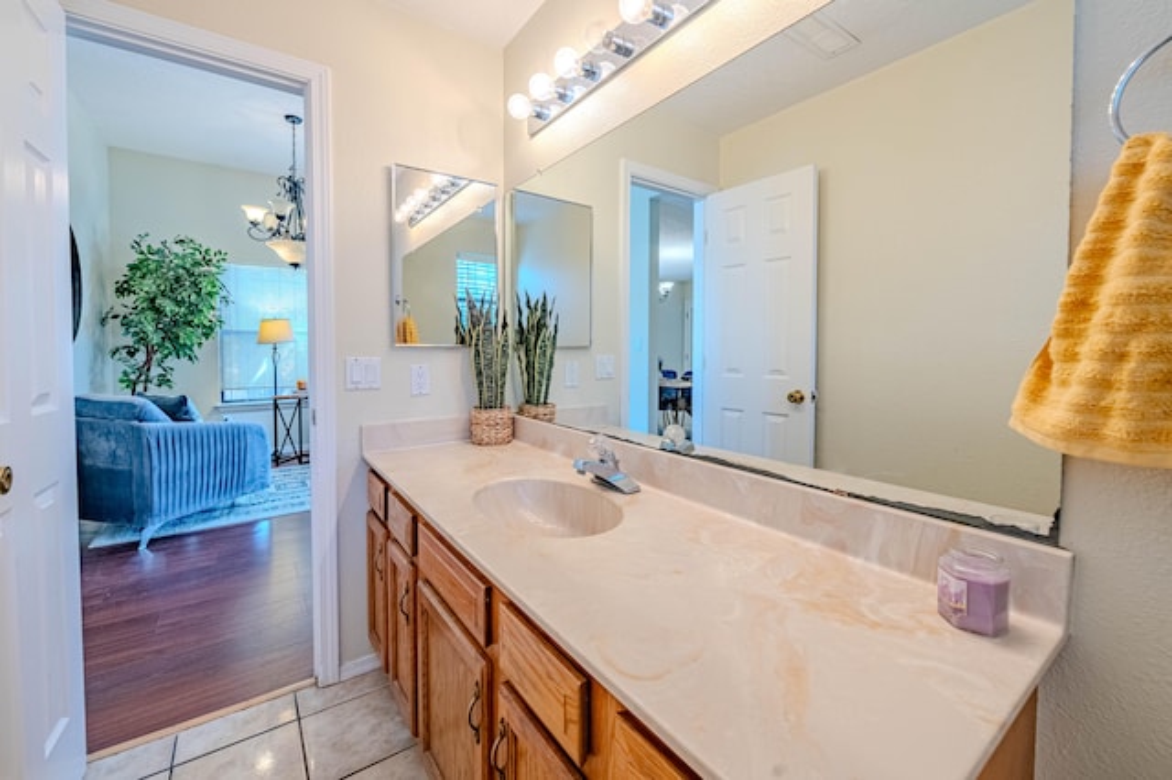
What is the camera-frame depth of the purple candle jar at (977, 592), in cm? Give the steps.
Edges: (974, 549), (974, 633)
Real span parallel to the image plane ≈ 11.6 cm
Span in the image = 633 − 549 = 84 px
Focal length ≈ 500 px
Distance = focal length × real span / span in the image = 500 × 11.6 / 84 = 69.0 cm
